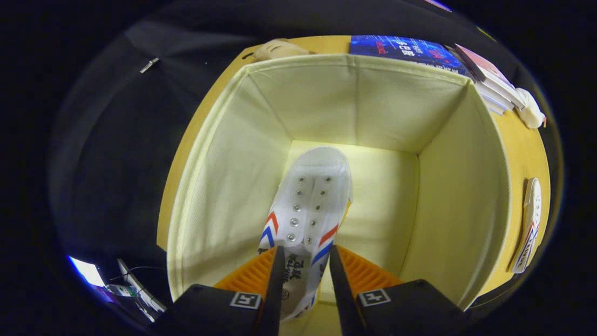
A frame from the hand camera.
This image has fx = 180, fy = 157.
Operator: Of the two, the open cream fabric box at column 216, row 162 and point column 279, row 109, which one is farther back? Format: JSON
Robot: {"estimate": "point column 279, row 109"}
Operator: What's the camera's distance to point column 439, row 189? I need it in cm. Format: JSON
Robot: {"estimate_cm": 14.0}
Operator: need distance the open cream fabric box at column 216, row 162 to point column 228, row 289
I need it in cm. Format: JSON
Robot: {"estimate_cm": 10.2}
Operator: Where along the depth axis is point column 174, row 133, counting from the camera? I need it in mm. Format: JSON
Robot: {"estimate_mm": 692}
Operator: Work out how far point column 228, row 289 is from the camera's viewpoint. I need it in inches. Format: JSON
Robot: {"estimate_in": 2.7}
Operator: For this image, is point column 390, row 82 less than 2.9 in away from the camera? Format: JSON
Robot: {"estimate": false}
